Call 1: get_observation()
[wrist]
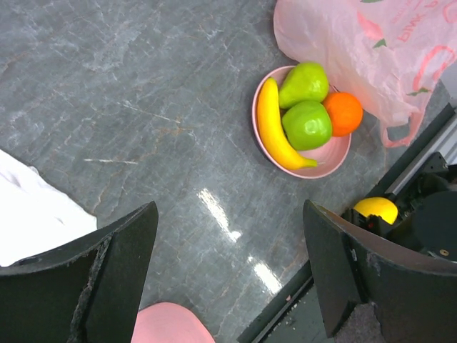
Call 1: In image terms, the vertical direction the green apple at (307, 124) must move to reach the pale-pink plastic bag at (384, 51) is up.
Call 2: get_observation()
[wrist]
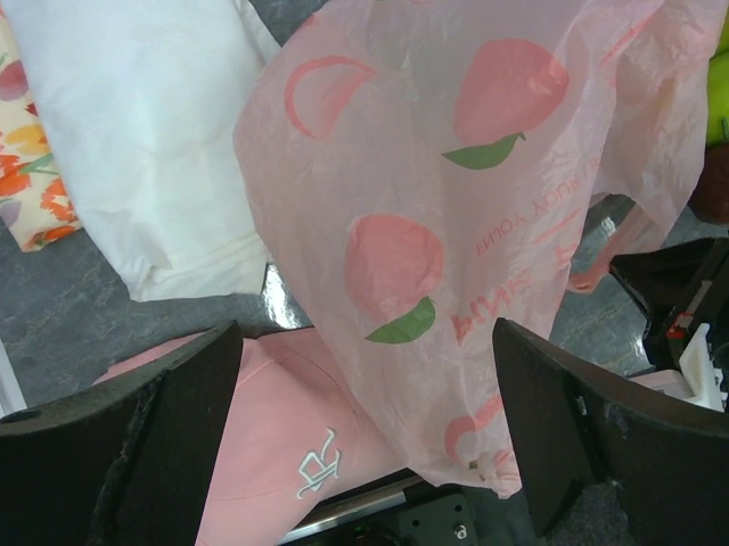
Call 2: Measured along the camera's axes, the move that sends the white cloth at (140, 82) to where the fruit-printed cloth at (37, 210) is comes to 8.5 centimetres to the left, 9.1 centimetres down and 1.3 centimetres forward.
